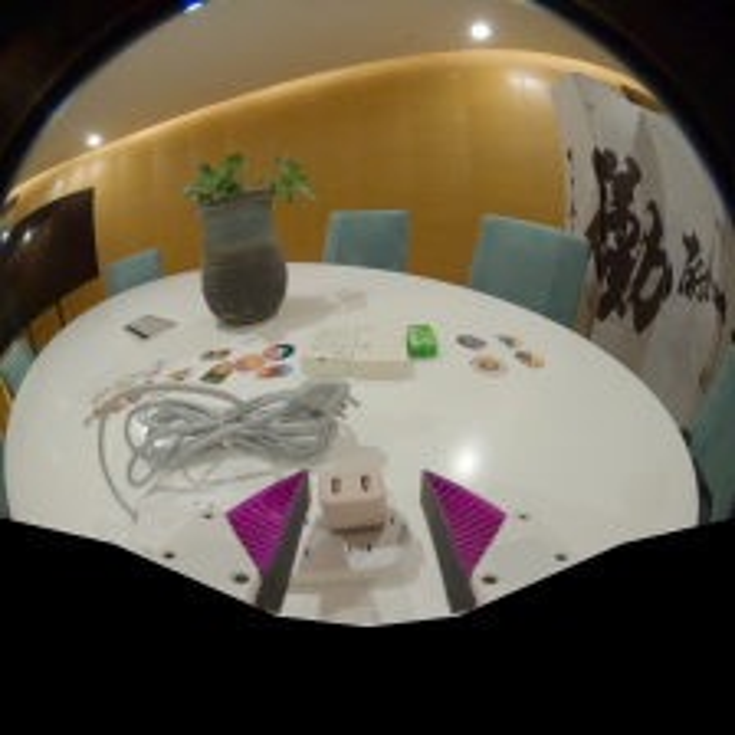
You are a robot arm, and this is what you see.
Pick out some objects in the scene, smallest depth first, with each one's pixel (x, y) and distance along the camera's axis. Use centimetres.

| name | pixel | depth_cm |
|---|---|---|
| white power strip | [326, 556] | 15.9 |
| gray coiled cable | [280, 424] | 24.4 |
| green plant | [214, 185] | 40.1 |
| white box | [329, 352] | 40.1 |
| white box | [378, 349] | 40.6 |
| round colorful sticker | [490, 365] | 41.2 |
| round colorful sticker | [251, 362] | 44.3 |
| green box | [418, 336] | 45.5 |
| round colorful sticker | [277, 352] | 46.8 |
| dark ceramic vase | [244, 270] | 50.0 |
| gray notebook | [146, 326] | 64.4 |
| teal chair | [539, 267] | 85.6 |
| teal chair | [359, 237] | 137.5 |

